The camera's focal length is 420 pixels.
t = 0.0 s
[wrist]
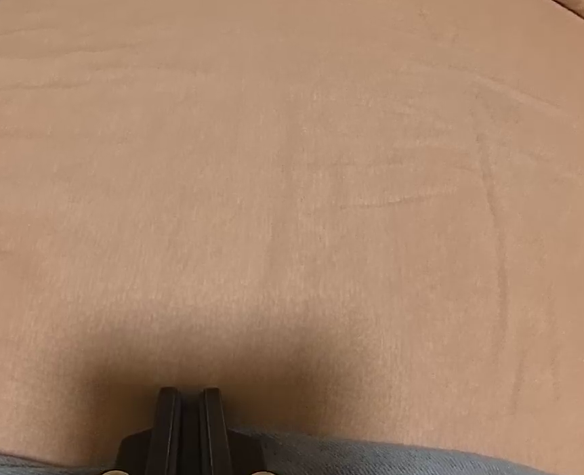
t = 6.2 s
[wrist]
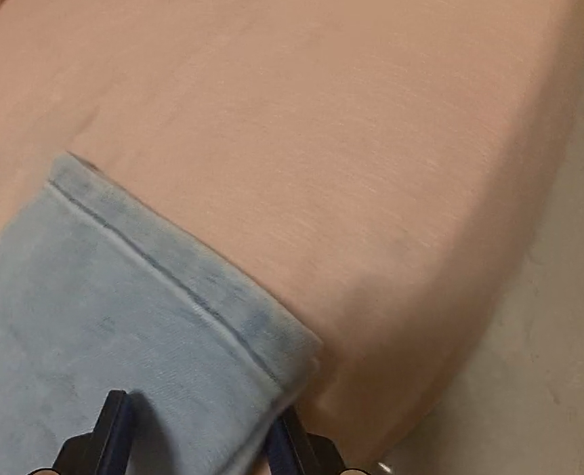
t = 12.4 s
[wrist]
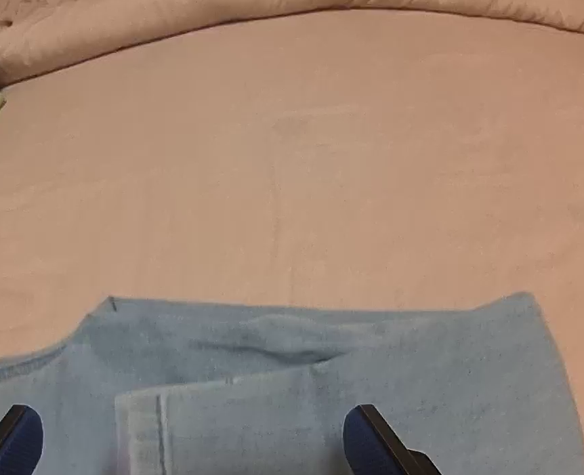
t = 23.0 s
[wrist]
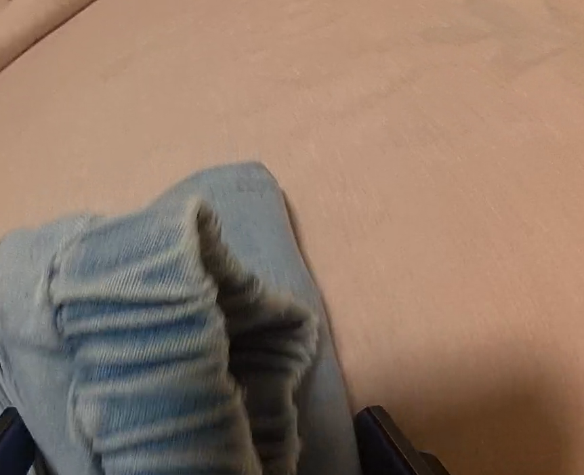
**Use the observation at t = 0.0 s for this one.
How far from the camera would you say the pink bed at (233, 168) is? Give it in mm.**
148

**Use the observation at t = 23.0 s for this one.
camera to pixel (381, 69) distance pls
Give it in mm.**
181

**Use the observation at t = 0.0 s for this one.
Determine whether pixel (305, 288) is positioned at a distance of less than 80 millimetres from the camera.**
No.

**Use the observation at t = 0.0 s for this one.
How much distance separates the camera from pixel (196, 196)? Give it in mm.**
140

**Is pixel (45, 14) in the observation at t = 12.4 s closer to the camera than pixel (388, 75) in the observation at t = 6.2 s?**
No.

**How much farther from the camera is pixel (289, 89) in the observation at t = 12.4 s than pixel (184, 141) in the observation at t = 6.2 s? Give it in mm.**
220

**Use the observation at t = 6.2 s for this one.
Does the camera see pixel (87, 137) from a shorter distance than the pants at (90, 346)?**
No.

